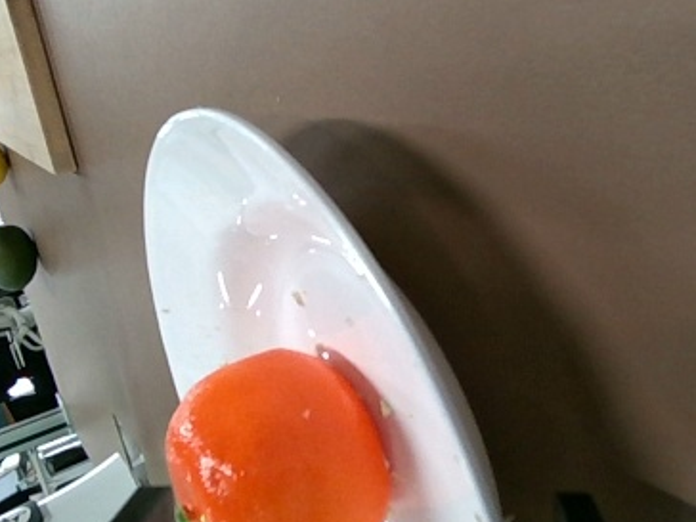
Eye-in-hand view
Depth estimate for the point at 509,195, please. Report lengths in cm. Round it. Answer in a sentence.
The depth of the point at 509,195 is 15 cm.

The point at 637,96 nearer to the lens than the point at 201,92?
Yes

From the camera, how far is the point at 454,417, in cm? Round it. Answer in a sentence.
The point at 454,417 lies at roughly 13 cm from the camera.

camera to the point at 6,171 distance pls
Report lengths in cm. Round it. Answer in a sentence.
The photo places the point at 6,171 at a depth of 92 cm.

